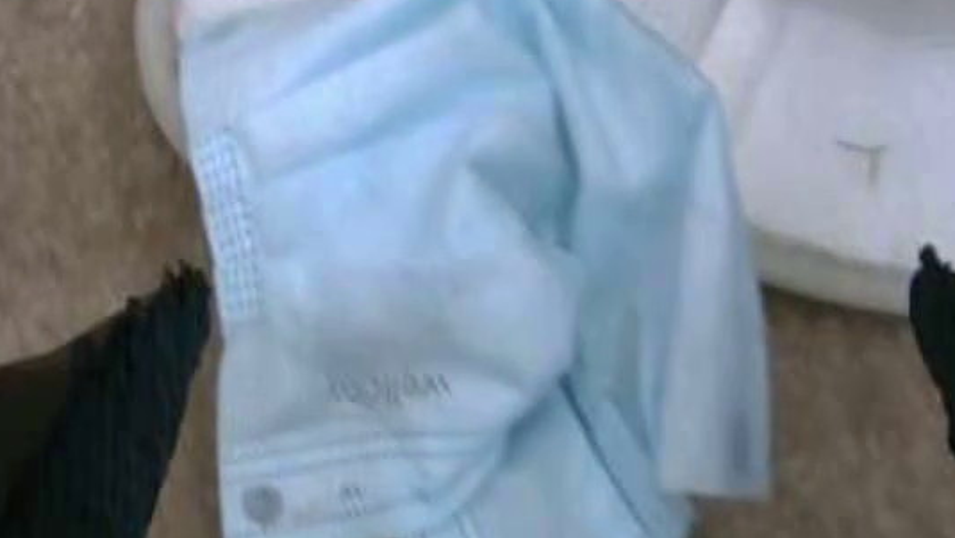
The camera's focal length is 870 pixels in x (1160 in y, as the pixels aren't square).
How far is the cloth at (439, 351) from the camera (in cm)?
16.7
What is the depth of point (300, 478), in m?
0.168
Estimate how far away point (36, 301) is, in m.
0.181
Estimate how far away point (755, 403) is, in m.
0.161
